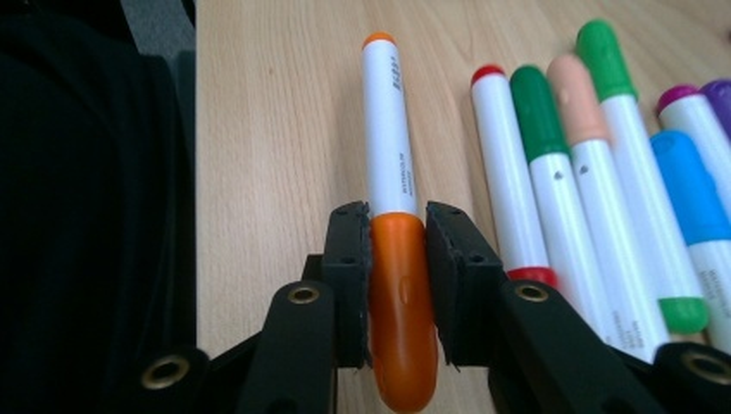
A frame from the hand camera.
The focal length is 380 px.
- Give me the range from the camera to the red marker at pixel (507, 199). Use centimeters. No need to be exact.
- The camera is 13 centimeters from the red marker at pixel (507, 199).
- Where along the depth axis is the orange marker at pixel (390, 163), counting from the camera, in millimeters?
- The depth is 112 millimeters.
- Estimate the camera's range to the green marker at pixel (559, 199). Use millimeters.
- Estimated at 129 millimeters.
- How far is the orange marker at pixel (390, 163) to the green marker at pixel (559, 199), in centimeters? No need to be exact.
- Close to 6 centimeters.
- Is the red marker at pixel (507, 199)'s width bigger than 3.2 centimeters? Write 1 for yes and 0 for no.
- 0
